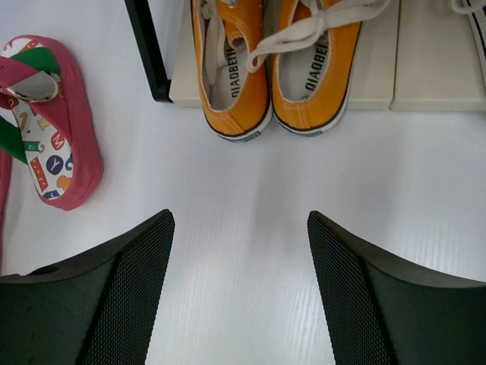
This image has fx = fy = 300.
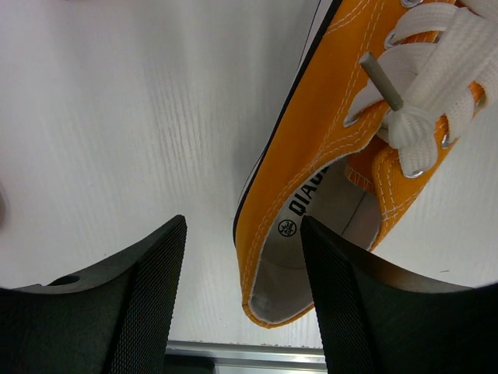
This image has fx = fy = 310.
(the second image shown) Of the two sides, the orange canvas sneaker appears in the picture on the right.
